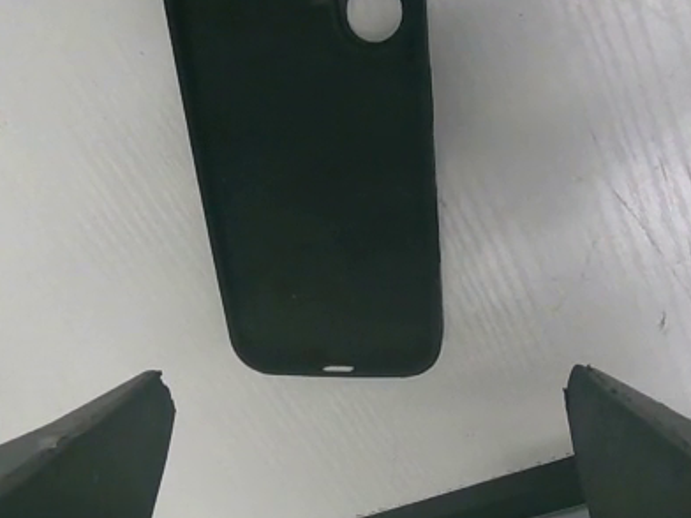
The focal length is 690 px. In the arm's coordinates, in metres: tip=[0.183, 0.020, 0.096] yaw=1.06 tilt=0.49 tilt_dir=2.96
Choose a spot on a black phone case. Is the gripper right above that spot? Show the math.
Black phone case: pixel (307, 115)
Going straight down, the gripper lands at: (414, 252)
Gap right in the image: about -0.033 m
Gap up in the image: about 0.043 m
Image right, in the arm's axes = (cos(yaw), sin(yaw)) = (cos(1.06), sin(1.06)) = (0.489, 0.872)
Image up, in the arm's axes = (-sin(yaw), cos(yaw)) = (-0.872, 0.489)
Move = gap right * image right + gap up * image up = -0.033 * (0.489, 0.872) + 0.043 * (-0.872, 0.489) = (-0.054, -0.008) m
Goal = tip + move = (0.183, 0.020) + (-0.054, -0.008) = (0.129, 0.012) m
Length of the move = sqrt((-0.054)^2 + (-0.008)^2) = 0.055 m
Lined up (within 0.02 m)? 0.055 >= 0.02, so no
